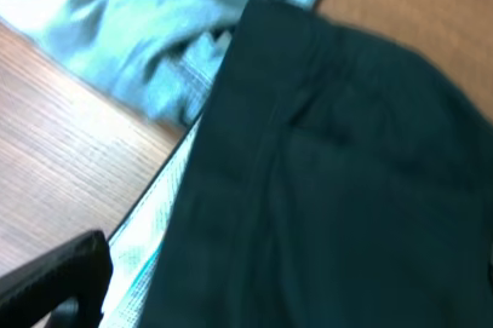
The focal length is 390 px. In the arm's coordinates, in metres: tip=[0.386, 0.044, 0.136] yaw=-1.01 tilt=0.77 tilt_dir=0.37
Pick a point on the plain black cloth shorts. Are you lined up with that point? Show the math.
Plain black cloth shorts: at (357, 186)
Where the gripper would land if lowered vertically: (259, 239)
Error right in the picture ≈ 0.058 m
Error up in the picture ≈ 0.031 m
Picture right, in the arm's axes = (cos(yaw), sin(yaw)) = (cos(-1.01), sin(-1.01)) = (0.532, -0.847)
Picture up, in the arm's axes = (-sin(yaw), cos(yaw)) = (0.847, 0.532)
Move = error right × picture right + error up × picture up = 0.058 × (0.532, -0.847) + 0.031 × (0.847, 0.532) = (0.057, -0.033) m
Target = tip + move = (0.386, 0.044) + (0.057, -0.033) = (0.443, 0.011) m
Length of the move = √(0.057² + (-0.033)²) = 0.066 m
Lined up (within 0.02 m)? 0.066 ≥ 0.02, so no
